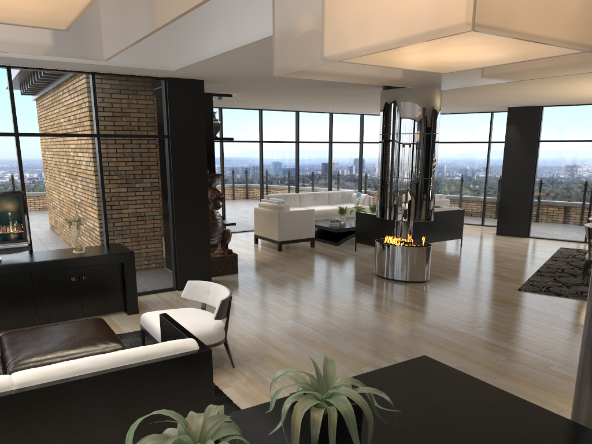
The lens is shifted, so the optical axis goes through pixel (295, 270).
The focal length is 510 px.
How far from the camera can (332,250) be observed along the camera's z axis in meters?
9.73

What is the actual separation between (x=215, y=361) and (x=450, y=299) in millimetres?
3361

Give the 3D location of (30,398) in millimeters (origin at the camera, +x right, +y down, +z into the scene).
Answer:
(-1286, 617, 2476)

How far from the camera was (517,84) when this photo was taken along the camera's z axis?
699cm

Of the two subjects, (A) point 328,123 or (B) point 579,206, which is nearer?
(B) point 579,206

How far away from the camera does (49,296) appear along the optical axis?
18.0 ft

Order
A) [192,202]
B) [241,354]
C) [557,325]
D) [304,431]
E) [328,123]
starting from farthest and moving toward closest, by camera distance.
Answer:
[328,123] → [192,202] → [557,325] → [241,354] → [304,431]

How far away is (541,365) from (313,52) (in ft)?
14.3

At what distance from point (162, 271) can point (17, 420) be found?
4469mm

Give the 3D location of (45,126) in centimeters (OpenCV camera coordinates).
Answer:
(-283, -163, 577)

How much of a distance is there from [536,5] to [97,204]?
243 inches

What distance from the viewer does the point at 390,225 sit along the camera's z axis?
887 cm

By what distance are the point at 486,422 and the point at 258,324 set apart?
4.18 meters

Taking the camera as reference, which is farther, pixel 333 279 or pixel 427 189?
pixel 333 279

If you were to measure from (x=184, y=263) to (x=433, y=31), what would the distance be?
6.38 meters

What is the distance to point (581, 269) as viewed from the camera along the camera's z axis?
8.14 metres

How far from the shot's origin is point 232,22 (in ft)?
14.6

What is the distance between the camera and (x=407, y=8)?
2.60 feet

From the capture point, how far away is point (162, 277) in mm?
6865

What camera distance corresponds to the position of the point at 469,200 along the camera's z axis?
42.3 feet

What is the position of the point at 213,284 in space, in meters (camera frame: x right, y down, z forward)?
(-0.76, 0.13, 4.71)

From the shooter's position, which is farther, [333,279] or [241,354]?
[333,279]

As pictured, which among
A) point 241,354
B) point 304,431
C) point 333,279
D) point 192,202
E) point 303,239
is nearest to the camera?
point 304,431
